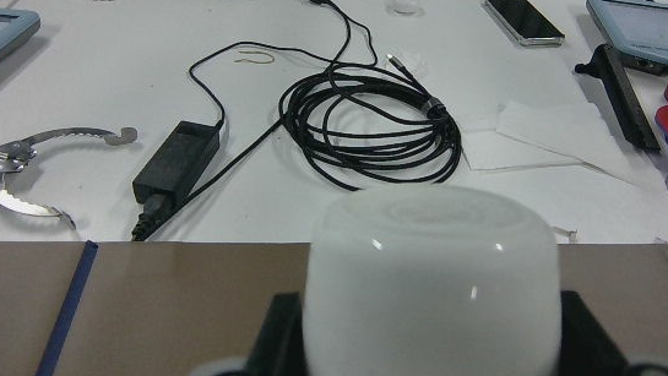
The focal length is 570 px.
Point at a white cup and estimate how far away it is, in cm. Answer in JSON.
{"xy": [430, 293], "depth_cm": 11.1}
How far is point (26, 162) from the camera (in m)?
0.580
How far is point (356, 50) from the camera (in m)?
0.851
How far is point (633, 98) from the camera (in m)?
0.751
